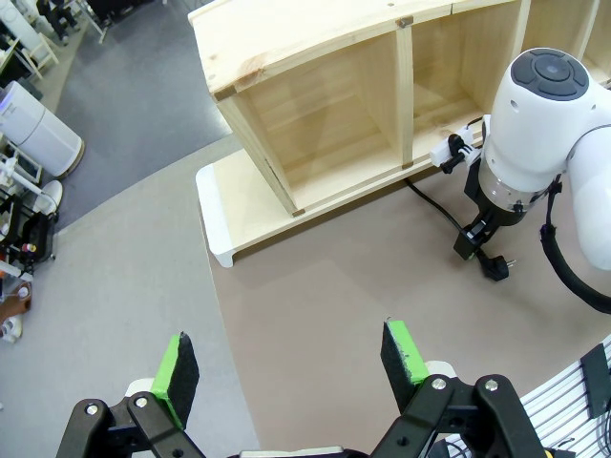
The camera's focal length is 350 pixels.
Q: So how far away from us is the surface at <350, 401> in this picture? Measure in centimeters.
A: 47.4 cm
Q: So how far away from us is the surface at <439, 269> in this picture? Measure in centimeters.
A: 51.7 cm
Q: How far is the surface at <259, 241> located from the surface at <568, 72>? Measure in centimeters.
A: 52.9 cm
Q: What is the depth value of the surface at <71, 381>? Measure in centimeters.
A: 157.4 cm
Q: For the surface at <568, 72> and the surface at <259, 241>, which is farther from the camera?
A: the surface at <259, 241>
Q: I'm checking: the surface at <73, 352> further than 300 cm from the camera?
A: no
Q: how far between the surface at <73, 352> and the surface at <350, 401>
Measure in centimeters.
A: 190.4 cm
